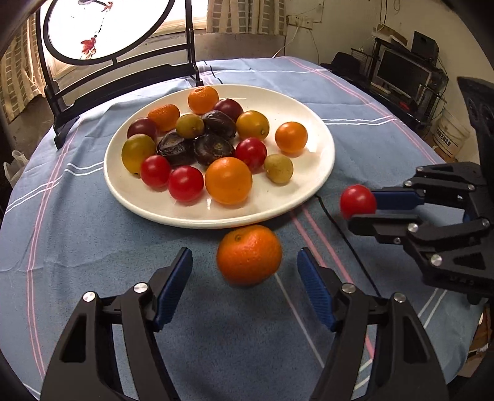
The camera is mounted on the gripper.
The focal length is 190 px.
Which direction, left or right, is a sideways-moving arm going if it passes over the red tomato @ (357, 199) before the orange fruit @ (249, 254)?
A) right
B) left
B

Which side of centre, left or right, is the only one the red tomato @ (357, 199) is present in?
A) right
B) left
A

